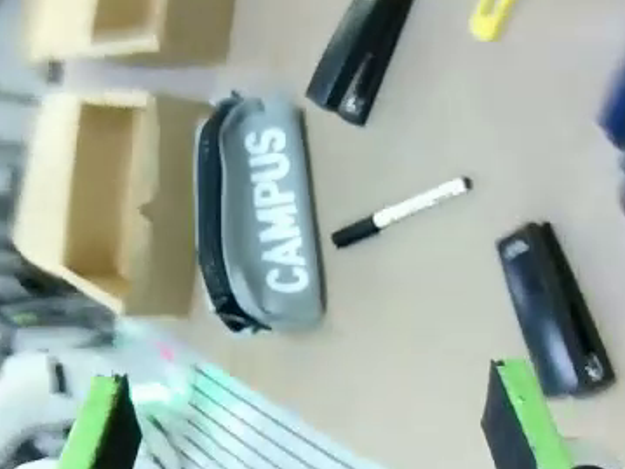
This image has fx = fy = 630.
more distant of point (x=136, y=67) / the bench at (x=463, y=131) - point (x=136, y=67)
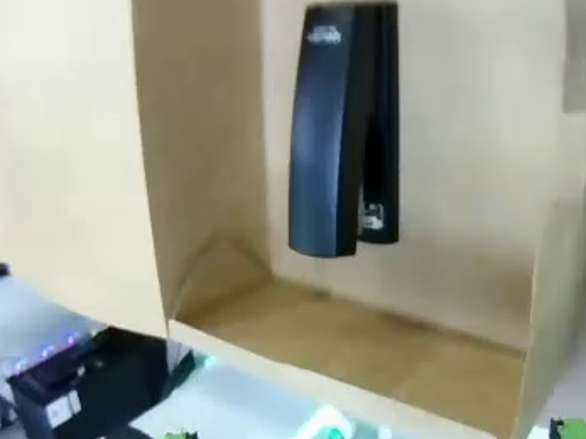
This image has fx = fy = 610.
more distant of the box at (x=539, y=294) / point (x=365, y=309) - point (x=365, y=309)
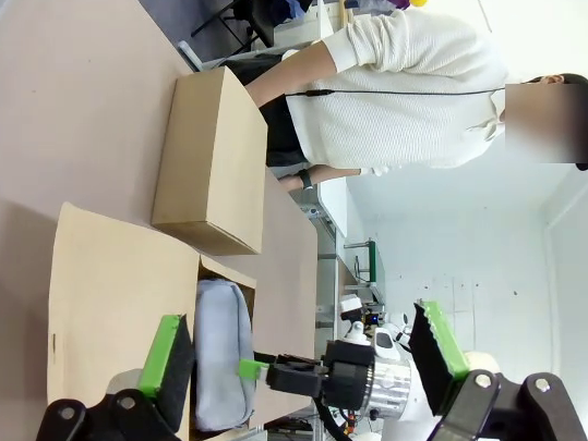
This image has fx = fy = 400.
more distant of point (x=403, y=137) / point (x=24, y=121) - point (x=403, y=137)
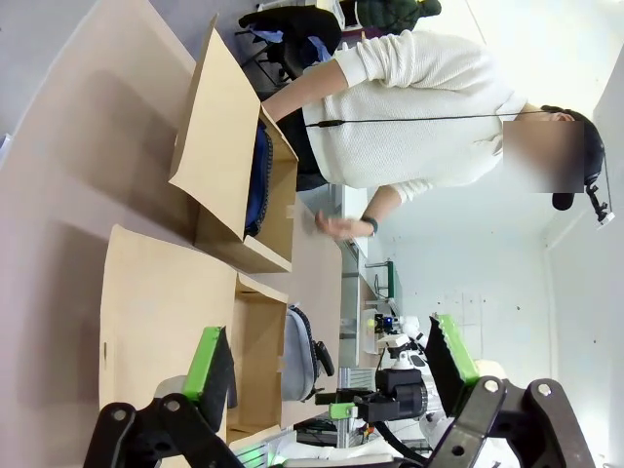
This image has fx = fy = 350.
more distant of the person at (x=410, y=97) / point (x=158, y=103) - the person at (x=410, y=97)
